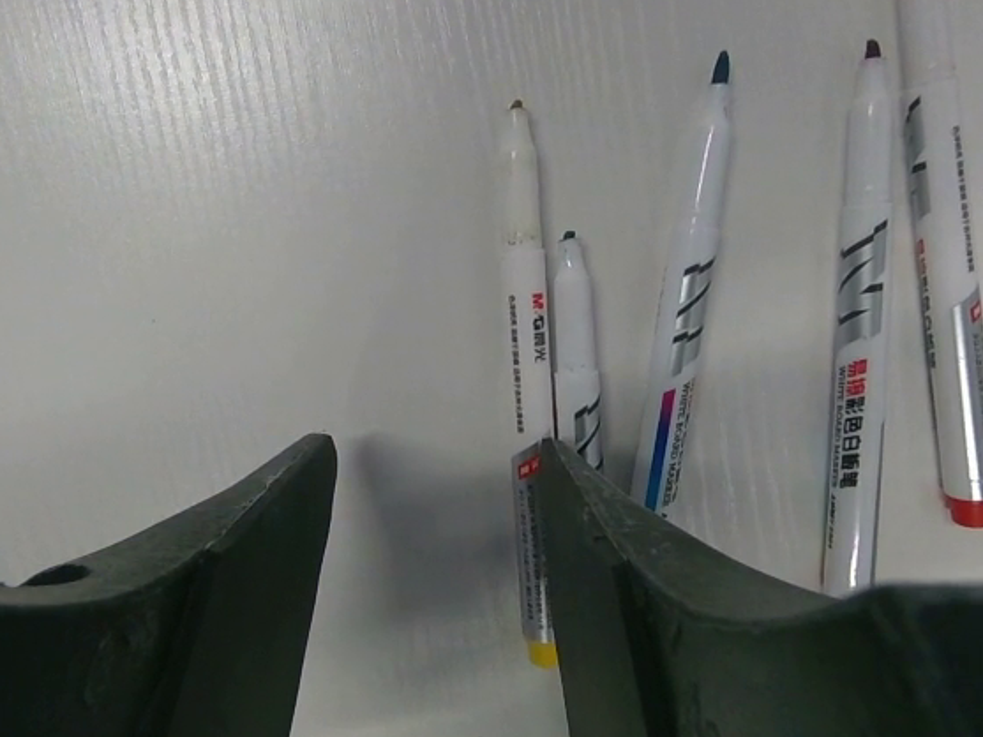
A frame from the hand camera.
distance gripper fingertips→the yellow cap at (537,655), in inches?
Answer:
2.2 inches, roughly.
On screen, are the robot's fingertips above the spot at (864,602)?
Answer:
Yes.
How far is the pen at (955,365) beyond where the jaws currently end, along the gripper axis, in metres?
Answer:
Around 0.018 metres forward.
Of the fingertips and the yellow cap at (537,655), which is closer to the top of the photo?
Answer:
The fingertips are closer to the top edge than the yellow cap at (537,655).
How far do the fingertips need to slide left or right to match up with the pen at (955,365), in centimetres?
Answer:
10.8 centimetres to the right to line up with the pen at (955,365).
